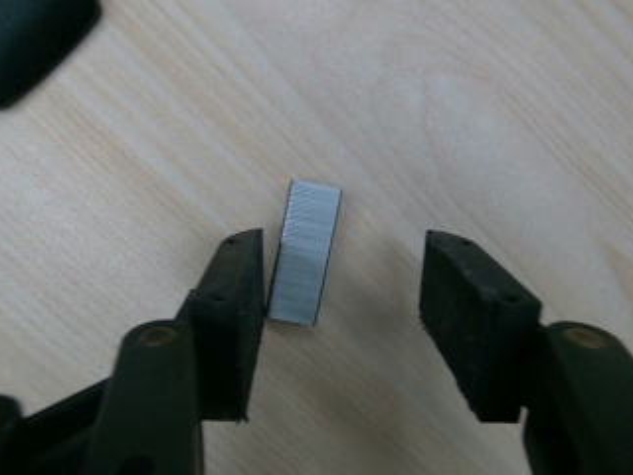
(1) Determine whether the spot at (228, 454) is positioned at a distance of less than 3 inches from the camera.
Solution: no
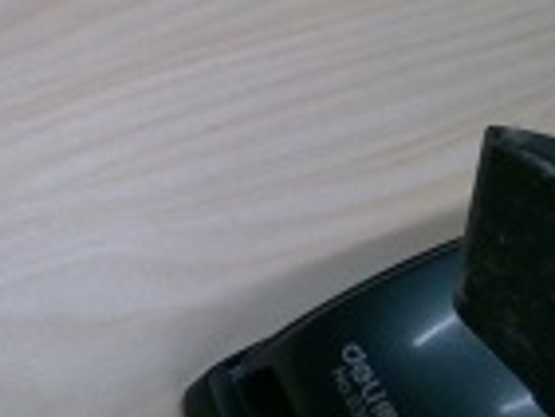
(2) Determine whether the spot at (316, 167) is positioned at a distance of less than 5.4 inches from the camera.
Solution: no
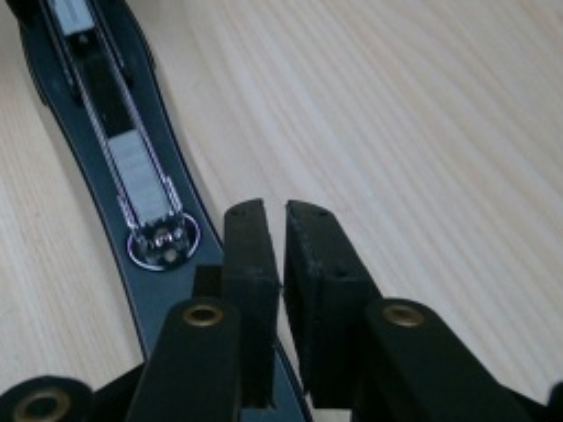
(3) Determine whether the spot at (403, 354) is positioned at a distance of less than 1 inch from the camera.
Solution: no
